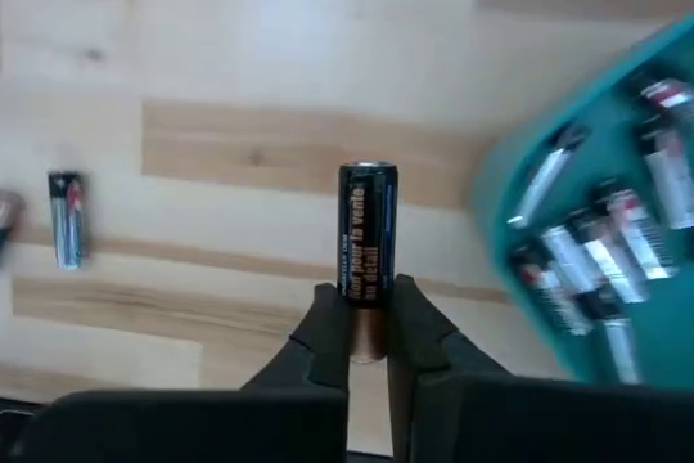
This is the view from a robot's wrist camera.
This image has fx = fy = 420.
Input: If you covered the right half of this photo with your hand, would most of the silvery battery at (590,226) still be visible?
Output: no
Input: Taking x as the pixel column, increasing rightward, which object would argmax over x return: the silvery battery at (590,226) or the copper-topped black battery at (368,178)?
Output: the silvery battery
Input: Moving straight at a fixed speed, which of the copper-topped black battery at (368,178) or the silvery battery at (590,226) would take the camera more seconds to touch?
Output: the silvery battery
